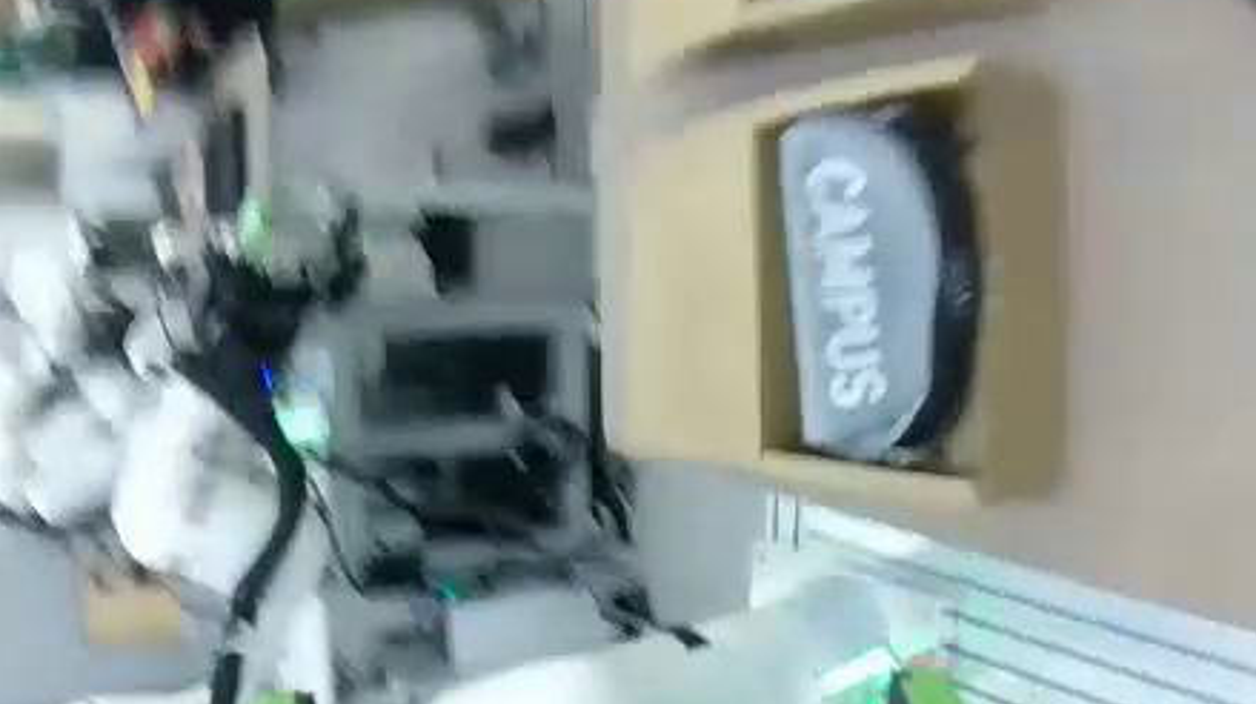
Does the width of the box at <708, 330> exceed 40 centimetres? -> No.
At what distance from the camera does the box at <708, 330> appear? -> 0.71 metres.
